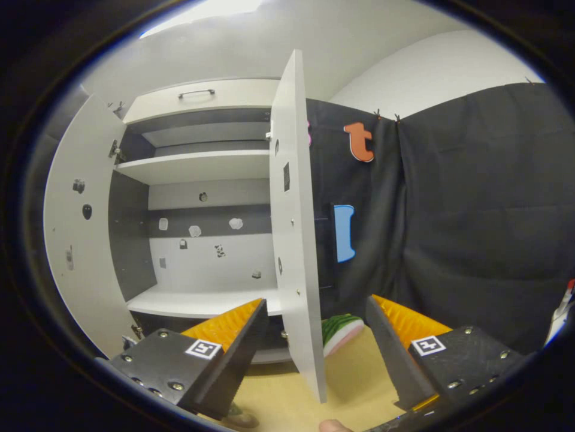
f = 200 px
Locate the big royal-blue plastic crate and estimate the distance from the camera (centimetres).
I can't tell, because I don't see any big royal-blue plastic crate.

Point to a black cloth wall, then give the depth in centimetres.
x=469, y=210, 54 centimetres

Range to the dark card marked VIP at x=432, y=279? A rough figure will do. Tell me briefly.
I don't see any dark card marked VIP in this image.

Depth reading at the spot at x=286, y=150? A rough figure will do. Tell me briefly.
Looking through the camera, the spot at x=286, y=150 is about 25 centimetres away.

